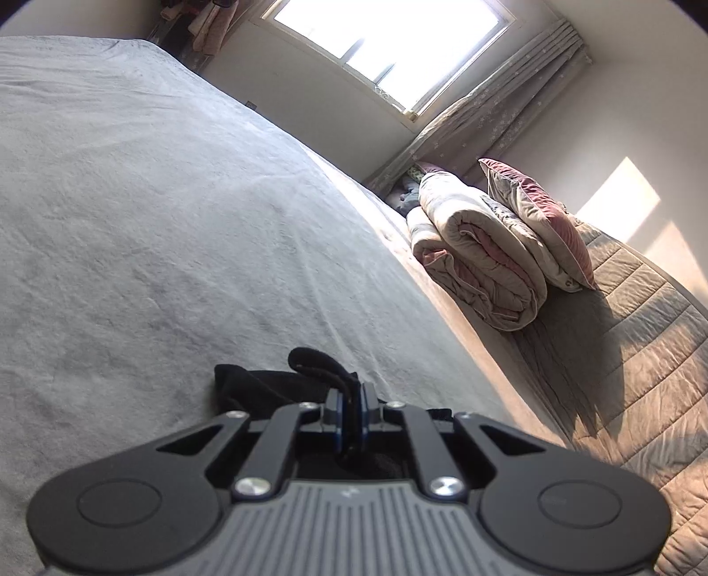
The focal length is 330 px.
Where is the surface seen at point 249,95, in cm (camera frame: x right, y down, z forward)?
(-68.2, -149.2, 184.9)

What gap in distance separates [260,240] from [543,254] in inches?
36.03

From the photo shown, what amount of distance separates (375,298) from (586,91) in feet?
8.385

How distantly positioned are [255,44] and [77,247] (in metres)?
2.312

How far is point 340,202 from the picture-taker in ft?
2.801

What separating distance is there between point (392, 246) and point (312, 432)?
2.739 feet

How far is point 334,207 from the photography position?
77.9cm

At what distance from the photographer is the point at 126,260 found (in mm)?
234

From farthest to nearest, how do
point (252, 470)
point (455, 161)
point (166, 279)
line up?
1. point (455, 161)
2. point (166, 279)
3. point (252, 470)

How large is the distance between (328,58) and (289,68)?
10.95 inches

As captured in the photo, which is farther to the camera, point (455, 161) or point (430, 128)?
point (455, 161)

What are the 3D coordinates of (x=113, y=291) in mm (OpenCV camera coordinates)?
(-179, -16, 207)

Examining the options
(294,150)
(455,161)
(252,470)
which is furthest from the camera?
(455,161)

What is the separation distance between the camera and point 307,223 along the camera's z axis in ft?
1.902

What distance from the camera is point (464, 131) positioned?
1.970 meters

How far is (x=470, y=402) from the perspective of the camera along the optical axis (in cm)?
50.9

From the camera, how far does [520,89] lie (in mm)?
1767

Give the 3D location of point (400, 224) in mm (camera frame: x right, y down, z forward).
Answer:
(201, -340, 1246)

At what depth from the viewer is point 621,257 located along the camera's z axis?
3.167 feet

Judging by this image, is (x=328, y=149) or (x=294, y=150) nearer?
(x=294, y=150)

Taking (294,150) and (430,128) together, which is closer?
(294,150)

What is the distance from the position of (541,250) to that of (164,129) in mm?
1071

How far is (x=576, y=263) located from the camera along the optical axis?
93.9cm
